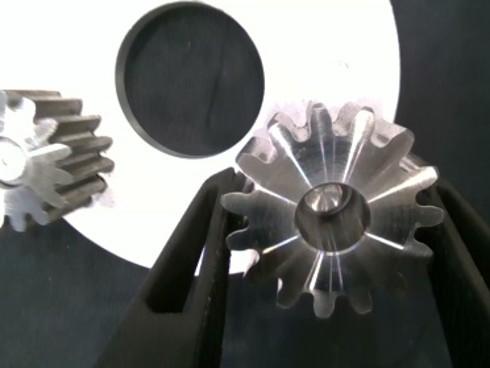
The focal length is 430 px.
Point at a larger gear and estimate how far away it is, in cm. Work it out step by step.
Location: (335, 214)
Opposite edges: (268, 278), (404, 130)
Apparent size = √((404 − 268)² + (278 − 130)²) = 201 px
True size ≈ 4.5 cm
Depth = focal length × true size ÷ apparent size = 430 × 4.5 ÷ 201 = 9.6 cm
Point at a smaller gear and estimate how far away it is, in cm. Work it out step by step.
Location: (24, 160)
Opposite edges: (22, 230), (24, 91)
Apparent size = √((24 − 22)² + (230 − 91)²) = 139 px
True size ≈ 4.0 cm
Depth = focal length × true size ÷ apparent size = 430 × 4.0 ÷ 139 = 12.4 cm
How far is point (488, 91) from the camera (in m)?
0.14
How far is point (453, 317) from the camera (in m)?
0.09
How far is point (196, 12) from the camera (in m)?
0.14
